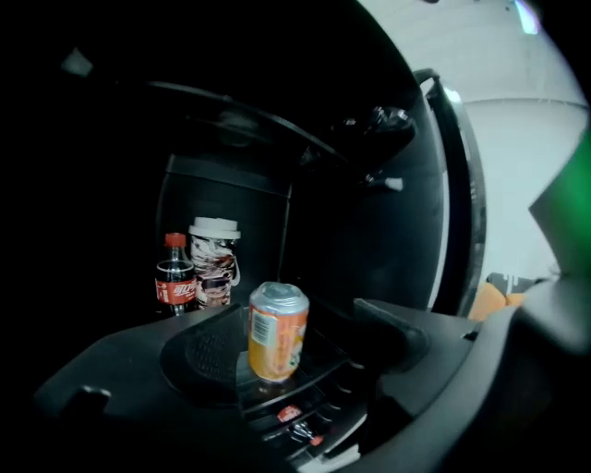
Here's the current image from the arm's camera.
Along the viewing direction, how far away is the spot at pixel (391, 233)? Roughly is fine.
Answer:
15 centimeters.
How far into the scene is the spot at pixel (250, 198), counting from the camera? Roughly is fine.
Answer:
30 centimeters.
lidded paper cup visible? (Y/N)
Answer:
Y.
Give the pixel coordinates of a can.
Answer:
(276, 332)
